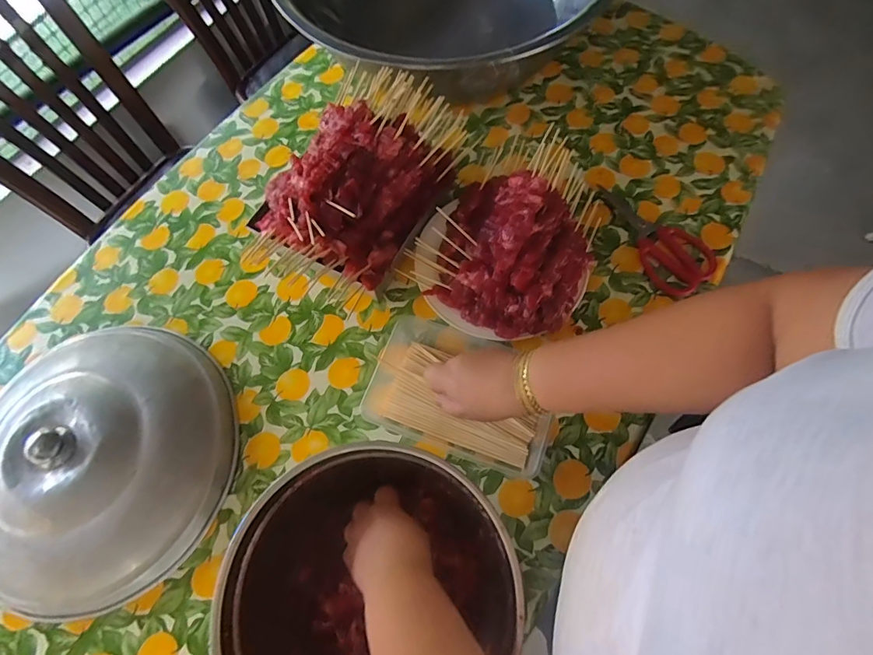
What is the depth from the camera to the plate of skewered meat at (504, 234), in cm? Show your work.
Opposite edges: (425, 299), (598, 202)
Actual size across the view ≈ 28.7 cm
Apparent size = √((598 − 425)² + (299 − 202)²) = 198 px
Focal length ≈ 460 px
Depth = focal length × actual size / apparent size = 460 × 28.7 / 198 = 66.7 cm
